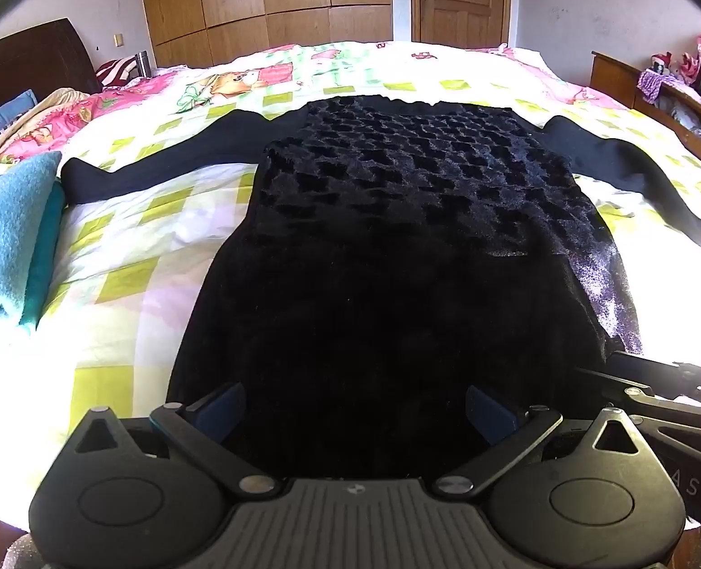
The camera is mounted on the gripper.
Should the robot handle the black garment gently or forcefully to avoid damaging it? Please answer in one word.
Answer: Gently
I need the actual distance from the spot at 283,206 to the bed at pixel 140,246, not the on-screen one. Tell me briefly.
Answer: Best guess: 14.0 cm.
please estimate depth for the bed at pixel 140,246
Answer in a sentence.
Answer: It's 26.7 cm away.
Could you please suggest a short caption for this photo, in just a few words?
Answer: Black garment laid out on a bed
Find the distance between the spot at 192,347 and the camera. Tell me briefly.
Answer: Around 17.3 cm.
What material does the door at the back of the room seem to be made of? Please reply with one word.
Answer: Wood
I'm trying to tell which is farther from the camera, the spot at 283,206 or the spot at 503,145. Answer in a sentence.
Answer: The spot at 503,145 is further away.
